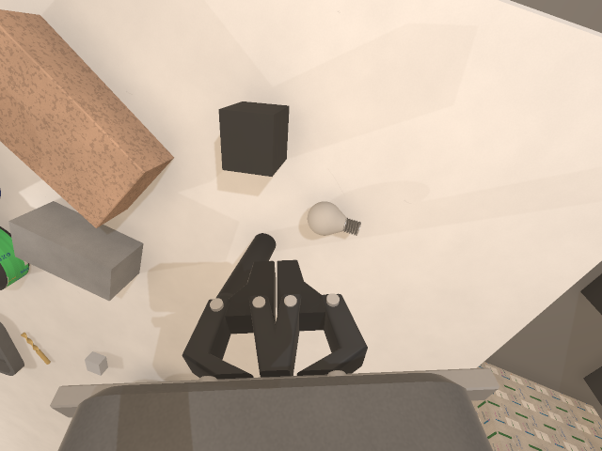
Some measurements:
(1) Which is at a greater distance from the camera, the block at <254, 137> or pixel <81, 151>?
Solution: Pixel <81, 151>.
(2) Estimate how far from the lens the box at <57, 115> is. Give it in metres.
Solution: Roughly 0.202 meters.
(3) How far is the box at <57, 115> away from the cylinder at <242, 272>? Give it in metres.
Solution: Roughly 0.171 meters.
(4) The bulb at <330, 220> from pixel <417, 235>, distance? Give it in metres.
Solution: Roughly 0.073 meters.
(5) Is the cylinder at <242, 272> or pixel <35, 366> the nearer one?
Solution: The cylinder at <242, 272>.
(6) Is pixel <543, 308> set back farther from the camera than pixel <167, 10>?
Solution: Yes.
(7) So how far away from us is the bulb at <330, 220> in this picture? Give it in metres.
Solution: Roughly 0.219 meters.
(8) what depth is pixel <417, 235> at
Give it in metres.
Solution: Roughly 0.238 meters.
